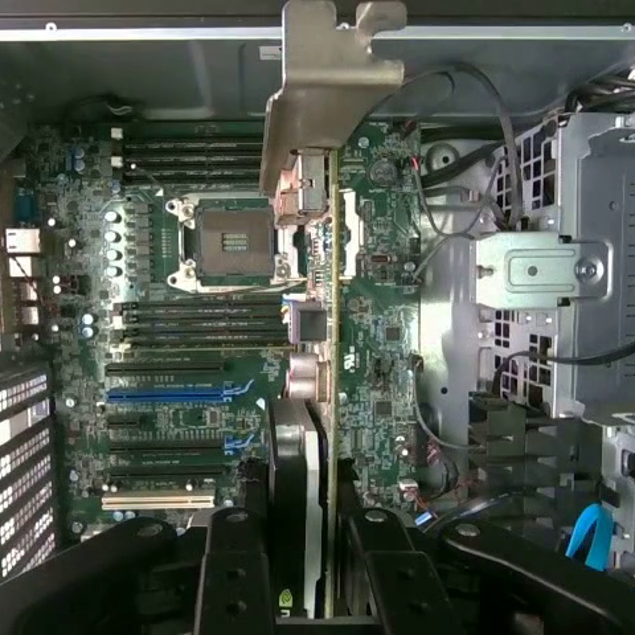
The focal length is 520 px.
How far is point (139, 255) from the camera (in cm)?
39.1
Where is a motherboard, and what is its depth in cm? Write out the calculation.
Pixel: (191, 316)
Opposite edges: (40, 333), (416, 313)
Apparent size = sqrt((416 - 40)**2 + (333 - 313)**2) = 377 px
Real size ~ 28.9 cm
Distance from the camera = focal length * real size / apparent size = 520 * 28.9 / 377 = 39.9 cm
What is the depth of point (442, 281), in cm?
41.1
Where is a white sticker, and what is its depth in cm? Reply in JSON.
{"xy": [266, 52], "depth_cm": 28.2}
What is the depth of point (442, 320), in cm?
41.6
